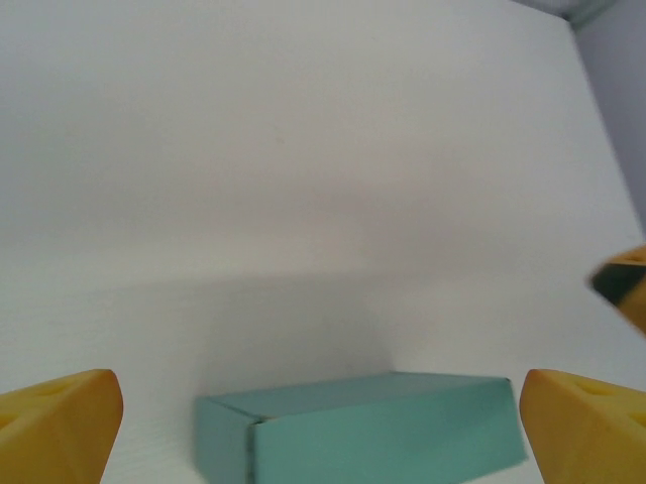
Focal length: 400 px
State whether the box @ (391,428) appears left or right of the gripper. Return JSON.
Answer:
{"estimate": "right"}
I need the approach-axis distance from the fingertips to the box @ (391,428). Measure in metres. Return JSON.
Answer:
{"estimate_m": 0.052}
